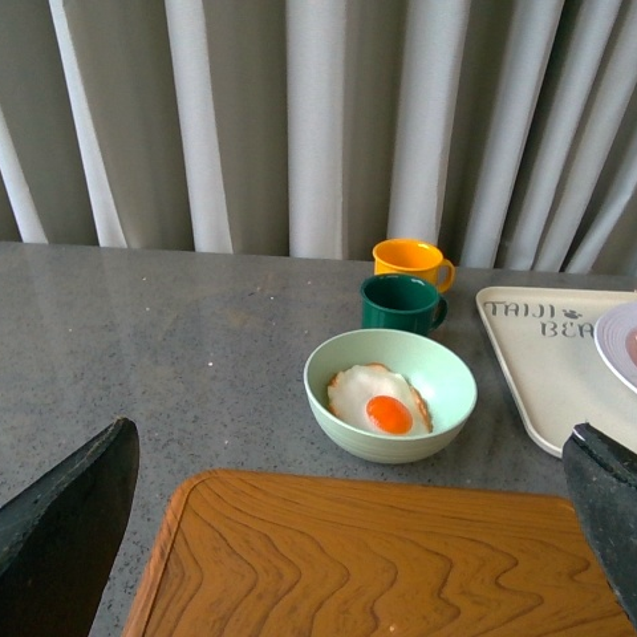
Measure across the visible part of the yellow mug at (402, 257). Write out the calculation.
True size ≈ 9.7 cm
Edges: (373, 250), (455, 272)
Size in pixels = sqrt((455 - 373)^2 + (272 - 250)^2) = 85 px
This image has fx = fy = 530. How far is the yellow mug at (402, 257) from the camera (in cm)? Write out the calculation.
Depth = focal length * true size / size in pixels = 530 * 9.7 / 85 = 60.5 cm
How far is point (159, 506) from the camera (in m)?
0.37
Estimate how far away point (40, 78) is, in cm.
63.7
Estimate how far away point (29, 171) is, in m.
0.68
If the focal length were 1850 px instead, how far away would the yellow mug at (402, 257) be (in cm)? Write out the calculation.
Depth = focal length * true size / size in pixels = 1850 * 9.7 / 85 = 211.1 cm
